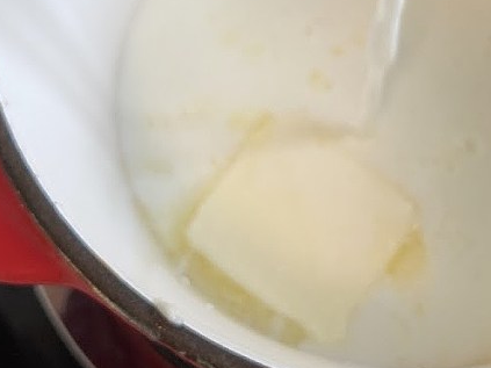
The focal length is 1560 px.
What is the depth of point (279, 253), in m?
0.41
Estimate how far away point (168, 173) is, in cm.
42.9
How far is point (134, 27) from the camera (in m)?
0.46
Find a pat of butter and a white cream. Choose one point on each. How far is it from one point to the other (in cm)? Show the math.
Pat of butter: at (303, 229), depth ≈ 41.8 cm
White cream: at (447, 124), depth ≈ 43.9 cm
Gap across the image ≈ 4.9 cm
Depth gap = 43.9 - 41.8 = 2.1 cm
Total distance = √(gap across the image² + depth gap²) = √(4.9² + 2.1²) = 5.3 cm
